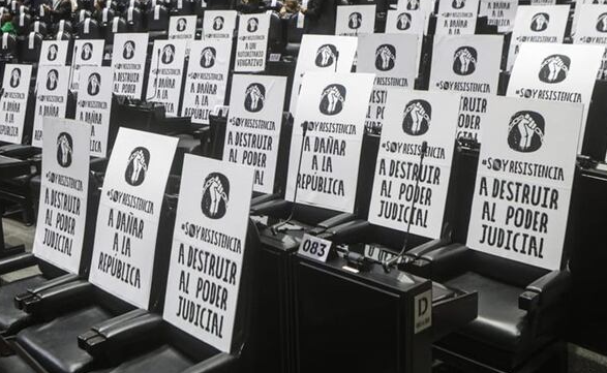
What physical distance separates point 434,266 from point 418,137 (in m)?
0.57

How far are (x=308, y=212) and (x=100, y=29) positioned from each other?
23.1 feet

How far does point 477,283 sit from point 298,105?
4.16 feet

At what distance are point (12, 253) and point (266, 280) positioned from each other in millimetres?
2285

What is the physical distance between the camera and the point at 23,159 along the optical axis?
16.4 feet

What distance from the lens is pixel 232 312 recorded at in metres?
2.38

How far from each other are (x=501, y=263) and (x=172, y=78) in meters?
3.48

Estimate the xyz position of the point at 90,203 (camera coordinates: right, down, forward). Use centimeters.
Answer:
(-94, 7, 311)

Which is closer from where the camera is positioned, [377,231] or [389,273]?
[389,273]

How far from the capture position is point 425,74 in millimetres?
5672

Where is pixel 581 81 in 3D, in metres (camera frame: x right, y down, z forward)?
(1.40, -0.54, 3.74)

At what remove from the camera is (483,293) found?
2.88m

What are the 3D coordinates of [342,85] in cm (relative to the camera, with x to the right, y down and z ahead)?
(19, -49, 349)

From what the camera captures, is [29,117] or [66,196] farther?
[29,117]

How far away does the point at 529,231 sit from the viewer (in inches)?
113

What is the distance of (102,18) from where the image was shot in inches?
436

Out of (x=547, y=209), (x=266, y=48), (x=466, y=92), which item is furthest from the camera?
(x=266, y=48)

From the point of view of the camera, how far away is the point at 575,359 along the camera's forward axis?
2.98 m

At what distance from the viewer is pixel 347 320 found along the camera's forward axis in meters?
2.30

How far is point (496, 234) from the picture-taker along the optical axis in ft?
9.74

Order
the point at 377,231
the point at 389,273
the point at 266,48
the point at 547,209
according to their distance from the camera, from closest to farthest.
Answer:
the point at 389,273 < the point at 547,209 < the point at 377,231 < the point at 266,48

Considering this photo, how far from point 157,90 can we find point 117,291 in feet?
10.4
